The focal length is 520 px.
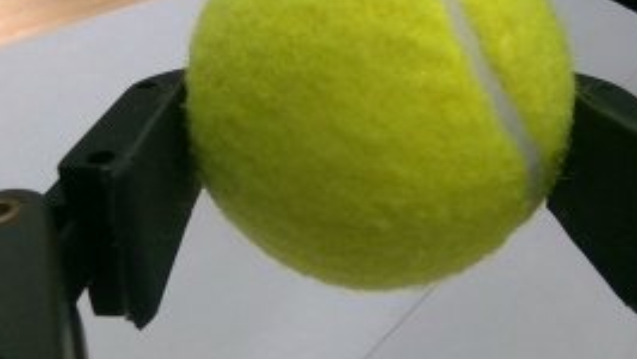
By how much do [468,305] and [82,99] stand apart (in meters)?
0.254

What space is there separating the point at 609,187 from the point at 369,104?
4.6 centimetres

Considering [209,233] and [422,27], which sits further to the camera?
[209,233]

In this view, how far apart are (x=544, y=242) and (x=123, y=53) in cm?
29.7

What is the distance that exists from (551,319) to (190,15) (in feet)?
1.053

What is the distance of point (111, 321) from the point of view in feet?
0.766

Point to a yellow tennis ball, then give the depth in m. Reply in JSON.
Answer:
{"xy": [379, 89], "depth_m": 0.069}

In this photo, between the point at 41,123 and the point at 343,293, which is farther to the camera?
the point at 41,123

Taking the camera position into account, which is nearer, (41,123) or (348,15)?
(348,15)

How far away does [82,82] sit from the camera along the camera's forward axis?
1.081ft

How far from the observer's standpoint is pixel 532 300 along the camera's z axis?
0.275 m

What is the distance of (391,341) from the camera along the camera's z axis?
24.7cm

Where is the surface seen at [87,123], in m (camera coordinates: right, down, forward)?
(-0.136, -0.033, 0.308)

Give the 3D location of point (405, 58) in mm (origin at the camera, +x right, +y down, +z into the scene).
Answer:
(12, -16, 68)

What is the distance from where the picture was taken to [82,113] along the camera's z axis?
0.312 metres

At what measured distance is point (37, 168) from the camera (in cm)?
28.2

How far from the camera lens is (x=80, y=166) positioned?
0.074 meters

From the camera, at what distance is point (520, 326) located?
26.4 centimetres
